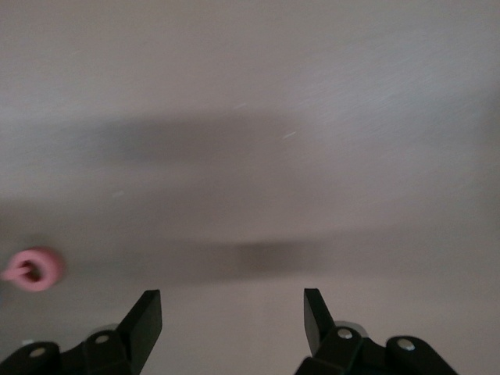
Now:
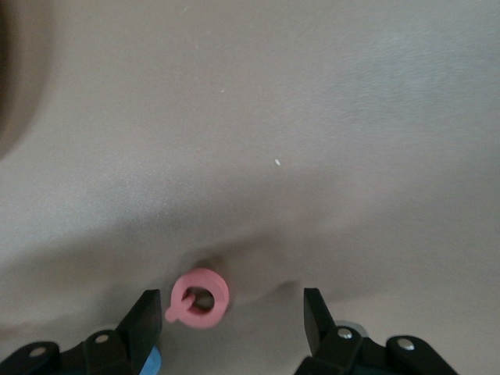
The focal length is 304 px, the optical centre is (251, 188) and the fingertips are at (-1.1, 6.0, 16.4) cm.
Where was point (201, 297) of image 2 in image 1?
[36, 268]
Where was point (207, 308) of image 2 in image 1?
[39, 278]
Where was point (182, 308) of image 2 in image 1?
[14, 274]
